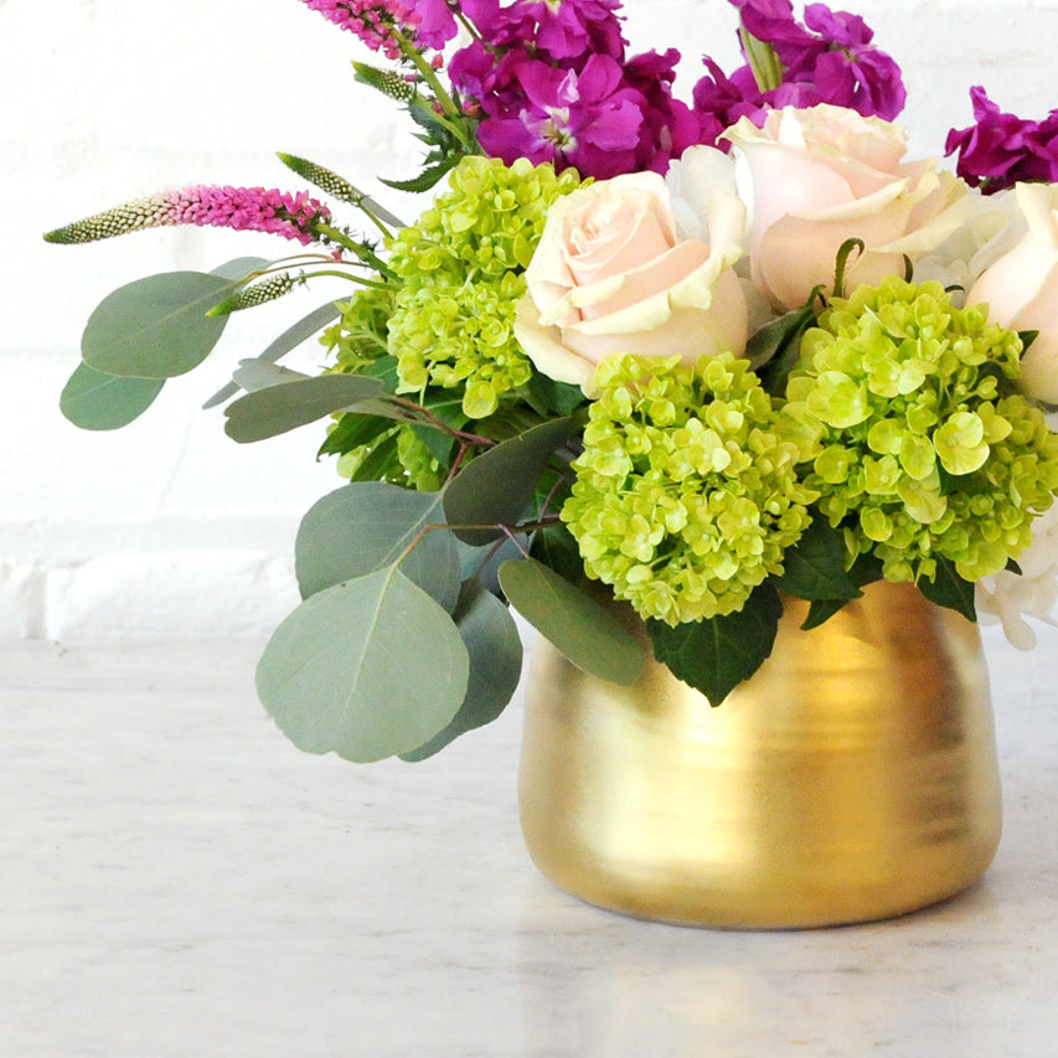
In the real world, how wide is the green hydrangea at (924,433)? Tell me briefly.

Probably around 3 in.

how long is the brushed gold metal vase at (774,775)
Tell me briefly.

It measures roughly 5 in.

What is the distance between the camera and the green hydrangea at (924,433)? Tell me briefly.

About 25 in from the camera.

